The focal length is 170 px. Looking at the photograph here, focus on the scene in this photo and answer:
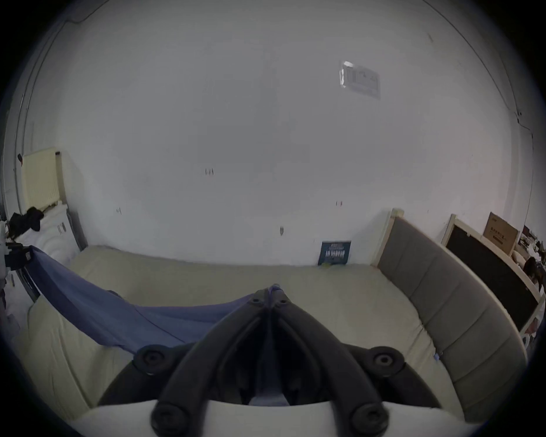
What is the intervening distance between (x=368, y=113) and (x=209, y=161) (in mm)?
773

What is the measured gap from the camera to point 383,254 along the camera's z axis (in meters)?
0.76

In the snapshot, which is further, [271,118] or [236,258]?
[236,258]

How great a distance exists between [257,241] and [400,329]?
0.75 m

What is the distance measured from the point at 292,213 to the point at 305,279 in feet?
1.02

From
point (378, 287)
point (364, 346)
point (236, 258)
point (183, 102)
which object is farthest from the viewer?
point (236, 258)

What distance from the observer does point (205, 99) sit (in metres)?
0.56

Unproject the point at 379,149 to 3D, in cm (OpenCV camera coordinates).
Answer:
(52.9, -34.4, 67.3)

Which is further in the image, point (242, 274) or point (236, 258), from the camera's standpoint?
point (236, 258)

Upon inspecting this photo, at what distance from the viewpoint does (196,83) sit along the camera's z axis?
521 mm

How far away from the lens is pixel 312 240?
838 millimetres

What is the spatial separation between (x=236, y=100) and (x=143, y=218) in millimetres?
759

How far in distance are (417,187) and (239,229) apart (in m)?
1.07

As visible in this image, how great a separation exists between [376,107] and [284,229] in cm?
77.5

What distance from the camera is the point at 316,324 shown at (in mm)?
67

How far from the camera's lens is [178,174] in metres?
0.67

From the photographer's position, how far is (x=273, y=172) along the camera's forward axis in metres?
0.70

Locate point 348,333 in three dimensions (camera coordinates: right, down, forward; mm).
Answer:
(259, 395, 444)

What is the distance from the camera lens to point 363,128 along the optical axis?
2.084 feet

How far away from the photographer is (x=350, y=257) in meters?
0.90

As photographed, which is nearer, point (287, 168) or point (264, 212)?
point (287, 168)

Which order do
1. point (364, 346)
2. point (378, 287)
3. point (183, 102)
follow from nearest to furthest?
point (364, 346) → point (183, 102) → point (378, 287)

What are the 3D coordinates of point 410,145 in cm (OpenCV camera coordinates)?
(76.7, -41.1, 65.9)
